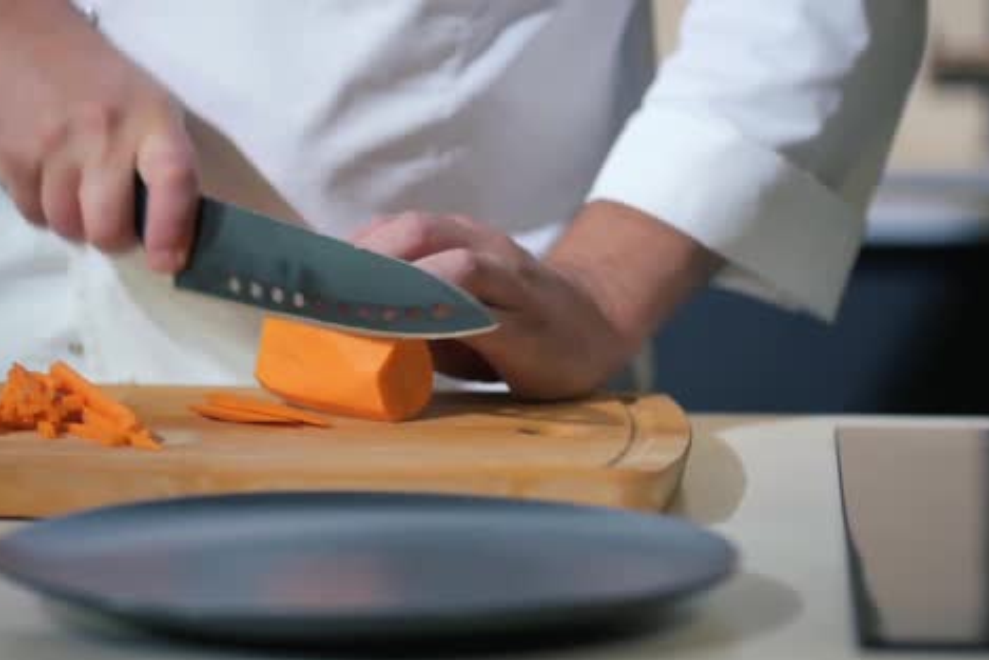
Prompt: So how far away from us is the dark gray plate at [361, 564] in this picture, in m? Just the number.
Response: 1.09

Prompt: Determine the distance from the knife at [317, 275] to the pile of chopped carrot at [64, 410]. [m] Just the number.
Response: 0.13

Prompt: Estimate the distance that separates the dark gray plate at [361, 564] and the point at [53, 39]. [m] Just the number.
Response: 0.51

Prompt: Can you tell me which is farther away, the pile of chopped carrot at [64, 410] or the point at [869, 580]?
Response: pile of chopped carrot at [64, 410]

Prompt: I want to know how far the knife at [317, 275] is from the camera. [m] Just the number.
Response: 1.35

